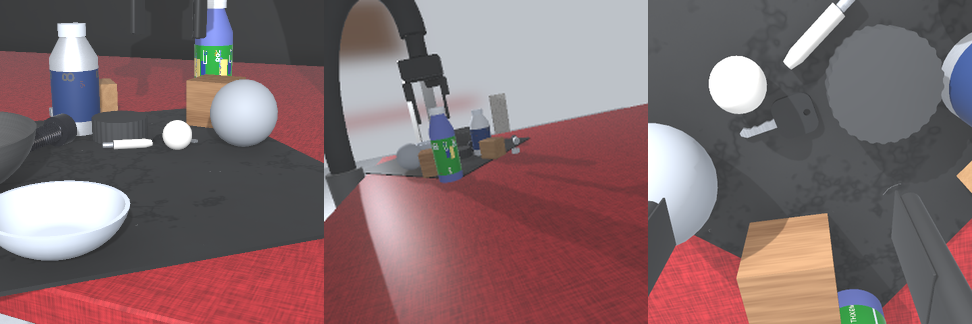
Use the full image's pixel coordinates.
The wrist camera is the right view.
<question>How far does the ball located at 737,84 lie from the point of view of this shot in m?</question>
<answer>0.167 m</answer>
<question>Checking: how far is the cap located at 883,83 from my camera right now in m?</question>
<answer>0.174 m</answer>
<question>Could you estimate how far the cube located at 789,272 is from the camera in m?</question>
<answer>0.185 m</answer>
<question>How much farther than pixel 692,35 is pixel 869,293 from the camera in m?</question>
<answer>0.075 m</answer>
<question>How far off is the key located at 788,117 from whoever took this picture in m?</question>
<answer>0.201 m</answer>
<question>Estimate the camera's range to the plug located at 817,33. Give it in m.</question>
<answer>0.177 m</answer>
